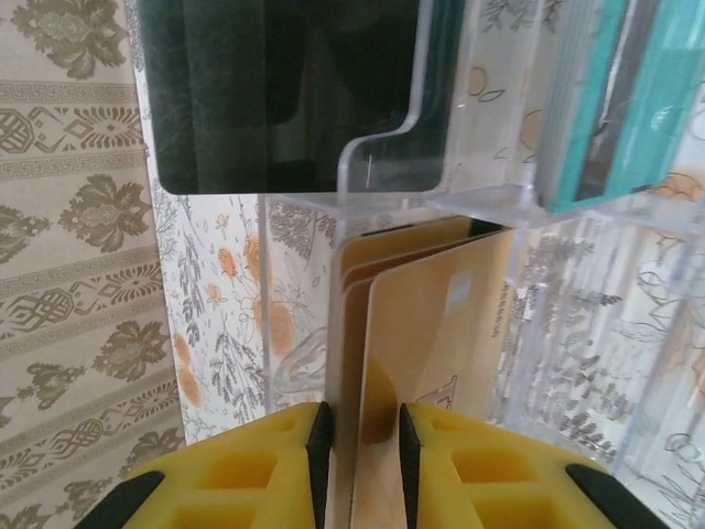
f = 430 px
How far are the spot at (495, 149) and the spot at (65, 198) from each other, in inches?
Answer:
13.4 inches
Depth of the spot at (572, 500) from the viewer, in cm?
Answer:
5.7 centimeters
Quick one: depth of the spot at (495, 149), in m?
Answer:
0.152 meters
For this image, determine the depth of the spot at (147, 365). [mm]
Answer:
442 millimeters
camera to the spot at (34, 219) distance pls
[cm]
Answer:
32.9 centimeters
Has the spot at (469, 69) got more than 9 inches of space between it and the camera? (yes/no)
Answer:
no
